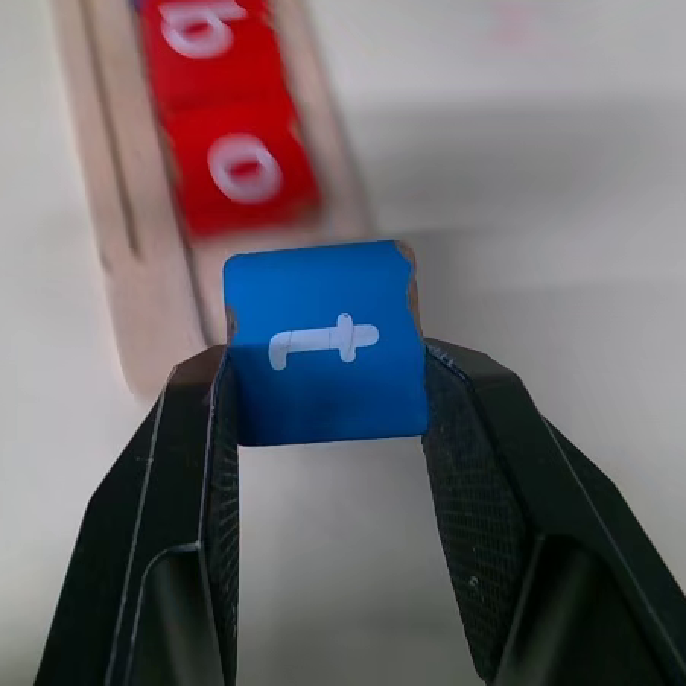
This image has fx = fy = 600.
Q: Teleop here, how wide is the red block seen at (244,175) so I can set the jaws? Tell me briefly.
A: Around 1.3 inches, I'd say.
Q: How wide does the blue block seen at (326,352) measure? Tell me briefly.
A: I'd estimate 1.2 inches.
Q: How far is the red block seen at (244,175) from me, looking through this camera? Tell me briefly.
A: That's 5.7 inches.
